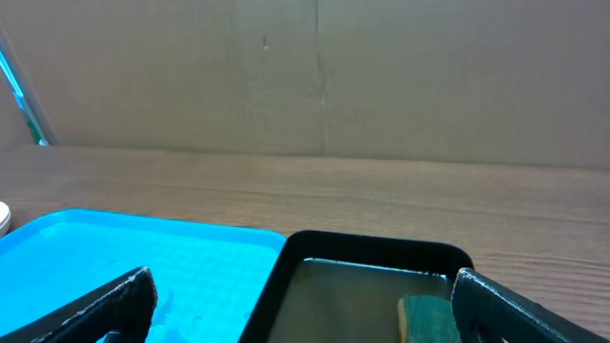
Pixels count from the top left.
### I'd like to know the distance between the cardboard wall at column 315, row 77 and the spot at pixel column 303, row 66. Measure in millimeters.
29

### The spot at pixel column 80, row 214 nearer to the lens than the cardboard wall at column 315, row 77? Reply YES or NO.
YES

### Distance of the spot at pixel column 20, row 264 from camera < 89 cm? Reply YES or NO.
YES

